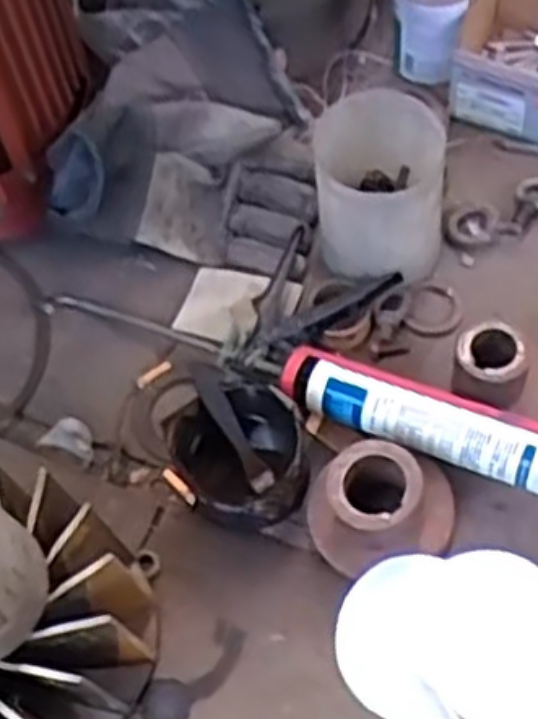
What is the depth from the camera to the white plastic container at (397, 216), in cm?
94.6
